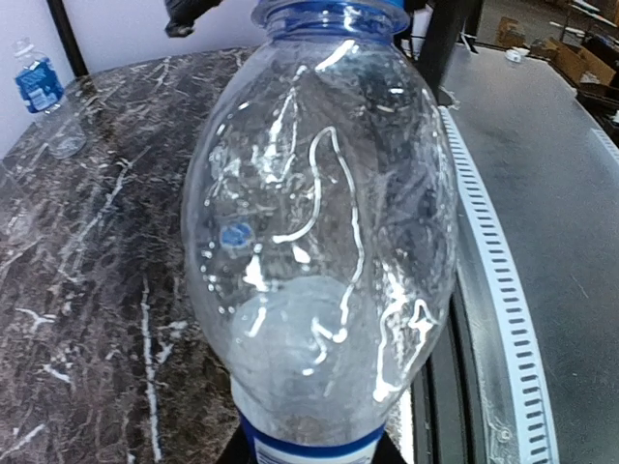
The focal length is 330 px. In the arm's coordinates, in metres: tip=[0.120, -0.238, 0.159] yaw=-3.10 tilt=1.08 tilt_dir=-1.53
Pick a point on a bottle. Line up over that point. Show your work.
Bottle: at (312, 366)
Where the gripper would land: (309, 408)
Gap right in the image ≈ 0.001 m
Gap up in the image ≈ -0.001 m
Image right, in the arm's axes = (cos(yaw), sin(yaw)) = (cos(-3.10), sin(-3.10)) = (-0.999, -0.042)
Image up, in the arm's axes = (-sin(yaw), cos(yaw)) = (0.042, -0.999)
Move = gap right × image right + gap up × image up = 0.001 × (-0.999, -0.042) + (-0.001) × (0.042, -0.999) = (-0.001, 0.001) m
New position = tip + move = (0.120, -0.238) + (-0.001, 0.001) = (0.119, -0.237) m
Distance to move = √((-0.001)² + 0.001²) = 0.001 m
Lined up before moving (within 0.02 m)? 0.001 < 0.02, so yes
